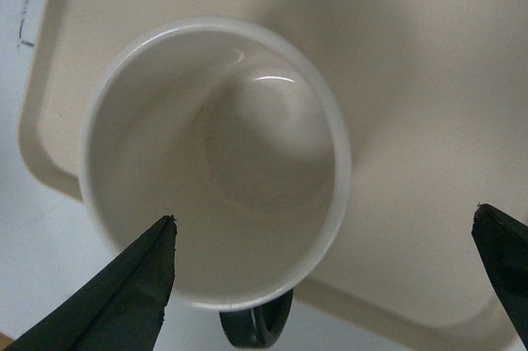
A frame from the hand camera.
(1) How far to the side of the end effector does the mug @ <215, 127> lie?
Solution: Around 1.7 inches to the left.
(2) In the direction the gripper is pointing, how far off is the mug @ <215, 127>?
Solution: 4.0 inches from the fingertips.
